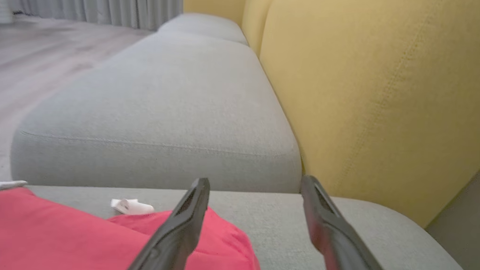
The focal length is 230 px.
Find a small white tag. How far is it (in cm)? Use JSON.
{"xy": [132, 206], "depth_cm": 23.7}
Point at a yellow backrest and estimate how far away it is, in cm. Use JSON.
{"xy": [397, 95], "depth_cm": 32.8}
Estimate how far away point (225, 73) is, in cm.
71.4
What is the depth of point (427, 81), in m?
0.31
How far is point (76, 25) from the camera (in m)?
2.50
